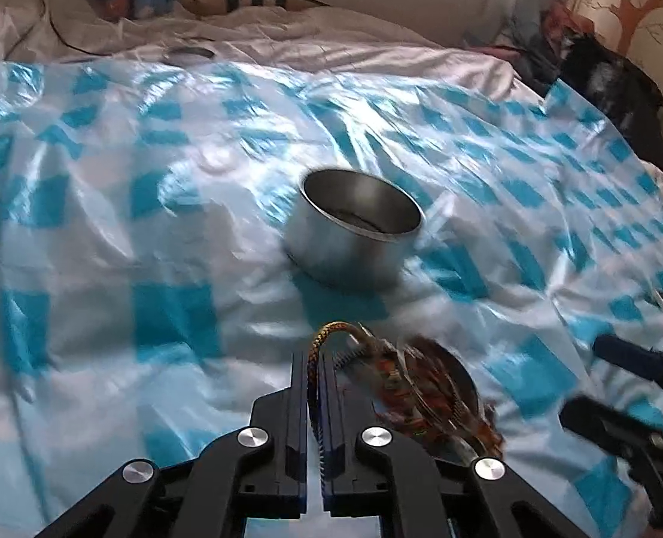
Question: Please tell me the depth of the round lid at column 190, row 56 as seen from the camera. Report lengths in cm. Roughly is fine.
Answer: 58 cm

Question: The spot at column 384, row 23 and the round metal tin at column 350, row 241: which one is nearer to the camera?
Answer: The round metal tin at column 350, row 241

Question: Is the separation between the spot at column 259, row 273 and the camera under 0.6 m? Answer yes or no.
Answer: Yes

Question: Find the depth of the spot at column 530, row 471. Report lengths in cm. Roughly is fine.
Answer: 17 cm

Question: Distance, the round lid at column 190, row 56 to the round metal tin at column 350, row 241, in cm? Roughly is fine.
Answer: 58 cm

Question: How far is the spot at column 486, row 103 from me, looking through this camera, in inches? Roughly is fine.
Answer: 28 in

